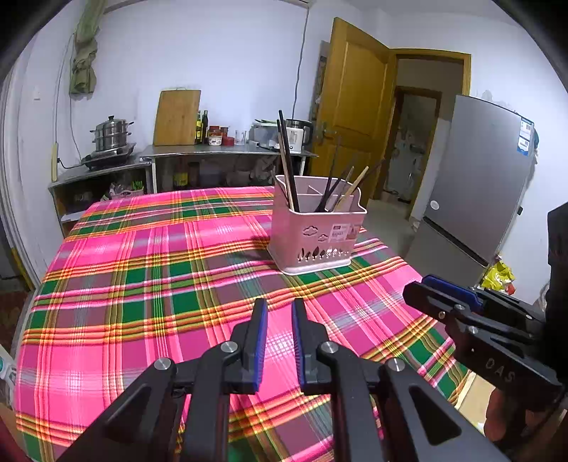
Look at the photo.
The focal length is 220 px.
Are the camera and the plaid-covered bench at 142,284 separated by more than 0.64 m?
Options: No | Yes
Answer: No
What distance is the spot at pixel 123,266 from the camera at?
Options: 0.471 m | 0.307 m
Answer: 0.307 m
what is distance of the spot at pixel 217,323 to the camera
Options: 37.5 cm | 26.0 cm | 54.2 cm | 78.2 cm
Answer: 26.0 cm
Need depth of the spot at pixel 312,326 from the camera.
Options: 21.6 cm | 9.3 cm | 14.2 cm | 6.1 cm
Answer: 9.3 cm
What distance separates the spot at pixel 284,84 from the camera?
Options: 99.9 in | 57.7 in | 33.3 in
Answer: 57.7 in
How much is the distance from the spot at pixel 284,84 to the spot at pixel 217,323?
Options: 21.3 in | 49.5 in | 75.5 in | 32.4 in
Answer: 75.5 in
